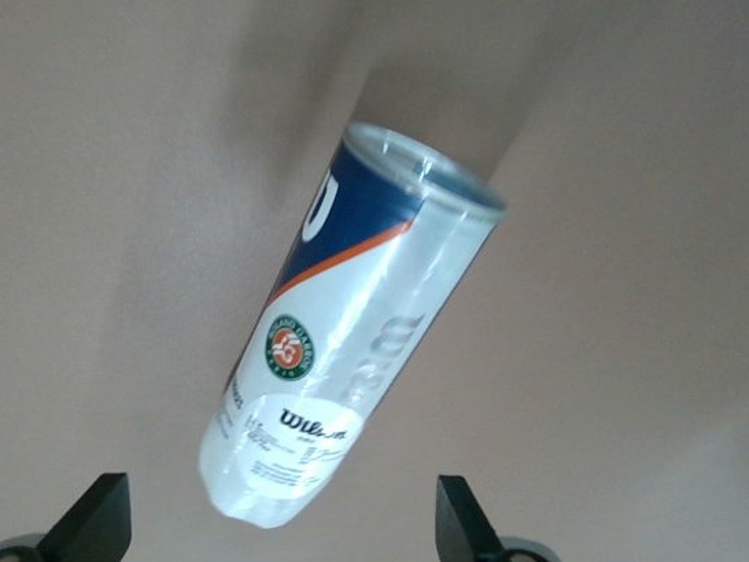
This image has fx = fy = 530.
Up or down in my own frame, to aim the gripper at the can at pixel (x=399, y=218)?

Up.

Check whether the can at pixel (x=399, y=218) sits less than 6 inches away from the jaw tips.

Yes.

